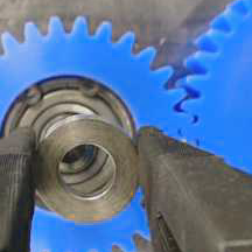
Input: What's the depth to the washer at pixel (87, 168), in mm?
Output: about 163mm
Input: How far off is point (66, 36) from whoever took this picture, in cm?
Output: about 18.2cm
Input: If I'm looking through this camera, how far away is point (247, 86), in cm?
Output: about 18.6cm
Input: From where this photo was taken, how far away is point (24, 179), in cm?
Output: about 12.3cm
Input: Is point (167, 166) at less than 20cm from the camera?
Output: yes
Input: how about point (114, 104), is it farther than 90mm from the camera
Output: yes
